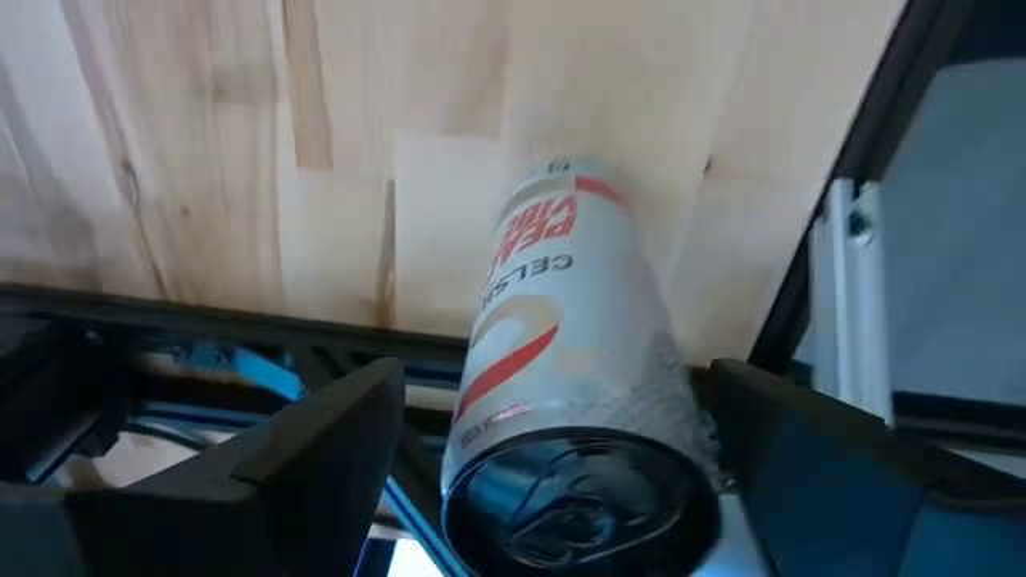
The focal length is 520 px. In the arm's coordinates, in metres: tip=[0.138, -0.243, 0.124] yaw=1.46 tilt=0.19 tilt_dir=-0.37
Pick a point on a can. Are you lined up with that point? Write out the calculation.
Can: pixel (579, 464)
Going straight down, the gripper lands at: (564, 383)
Offset right in the picture ≈ 0.002 m
Offset up in the picture ≈ -0.003 m
Picture right, in the arm's axes = (cos(yaw), sin(yaw)) = (cos(1.46), sin(1.46)) = (0.111, 0.994)
Picture up, in the arm's axes = (-sin(yaw), cos(yaw)) = (-0.994, 0.111)
Move = offset right × picture right + offset up × picture up = 0.002 × (0.111, 0.994) + (-0.003) × (-0.994, 0.111) = (0.003, 0.002) m
Goal = tip + move = (0.138, -0.243) + (0.003, 0.002) = (0.141, -0.241) m
Length of the move = √(0.003² + 0.002²) = 0.004 m
Lined up (within 0.02 m)? 0.004 < 0.02, so yes
